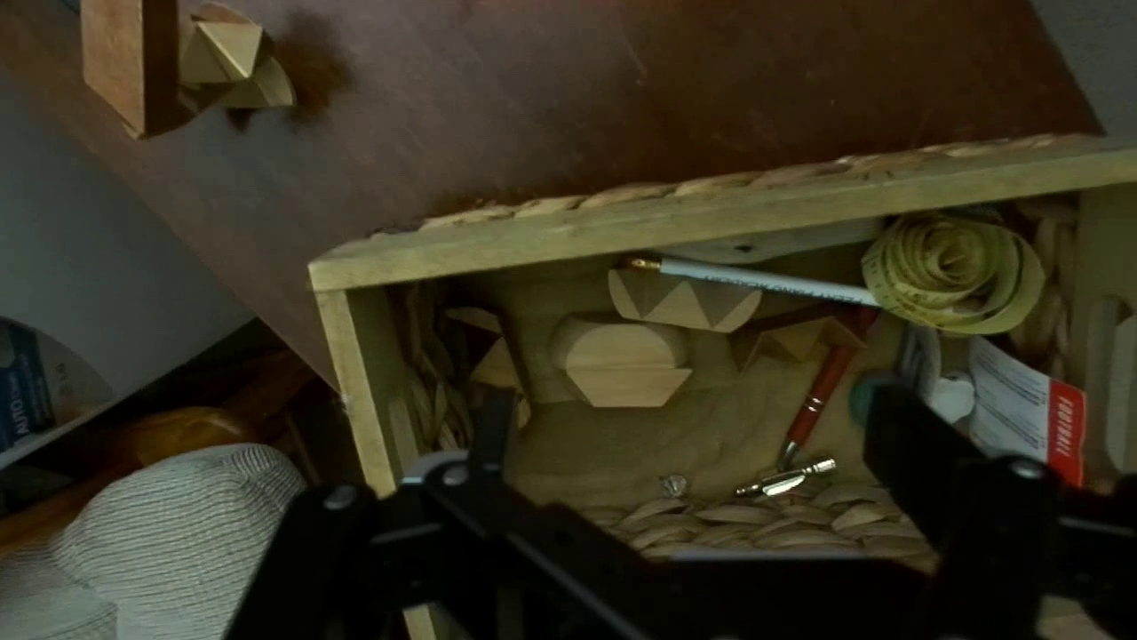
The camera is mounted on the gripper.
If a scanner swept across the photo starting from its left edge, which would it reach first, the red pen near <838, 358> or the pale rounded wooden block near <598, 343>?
the pale rounded wooden block
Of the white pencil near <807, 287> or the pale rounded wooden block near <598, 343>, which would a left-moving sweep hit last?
the pale rounded wooden block
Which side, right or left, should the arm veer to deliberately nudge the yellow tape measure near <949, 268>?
right
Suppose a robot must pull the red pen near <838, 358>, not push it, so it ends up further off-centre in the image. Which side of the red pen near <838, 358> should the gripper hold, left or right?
right
